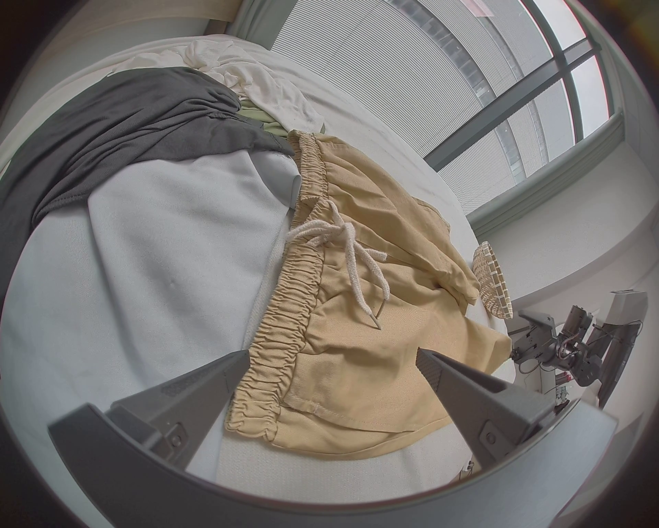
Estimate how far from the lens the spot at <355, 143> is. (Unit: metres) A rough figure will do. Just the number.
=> 0.35
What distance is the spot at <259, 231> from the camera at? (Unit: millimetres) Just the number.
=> 133
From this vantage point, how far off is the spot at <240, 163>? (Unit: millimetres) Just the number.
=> 128
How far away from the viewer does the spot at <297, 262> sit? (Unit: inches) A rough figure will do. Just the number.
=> 5
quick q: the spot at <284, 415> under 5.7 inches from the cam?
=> Yes.
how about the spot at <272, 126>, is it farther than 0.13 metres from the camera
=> Yes.
